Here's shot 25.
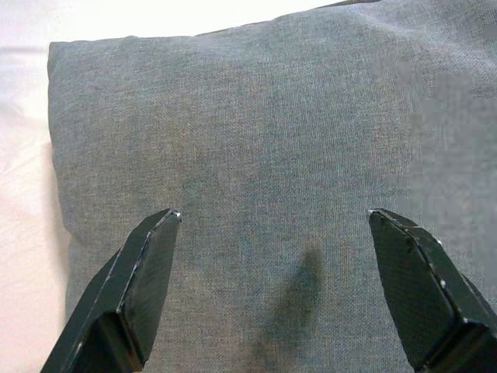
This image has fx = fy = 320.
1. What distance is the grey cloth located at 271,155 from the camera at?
148mm
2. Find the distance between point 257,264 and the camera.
146mm
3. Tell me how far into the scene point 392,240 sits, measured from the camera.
93mm
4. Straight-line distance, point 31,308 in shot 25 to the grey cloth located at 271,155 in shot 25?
266mm
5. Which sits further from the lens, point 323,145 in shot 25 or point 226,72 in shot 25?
Point 226,72 in shot 25
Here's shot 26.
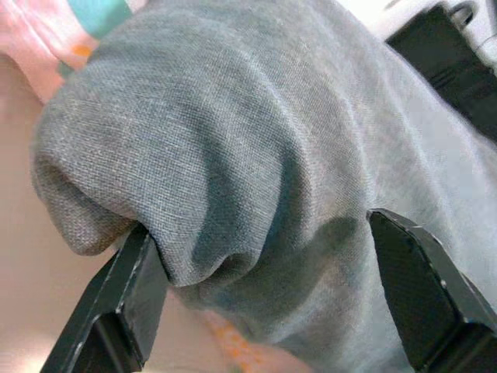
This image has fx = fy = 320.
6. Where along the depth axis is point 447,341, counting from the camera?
71mm
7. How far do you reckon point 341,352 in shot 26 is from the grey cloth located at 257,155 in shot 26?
94mm
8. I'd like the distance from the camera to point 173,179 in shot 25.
159mm
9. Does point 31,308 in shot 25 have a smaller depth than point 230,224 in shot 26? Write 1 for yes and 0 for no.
0
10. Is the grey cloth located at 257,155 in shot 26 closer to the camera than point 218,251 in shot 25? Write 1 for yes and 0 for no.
1
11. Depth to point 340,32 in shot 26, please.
145mm
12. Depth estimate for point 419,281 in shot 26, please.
81mm
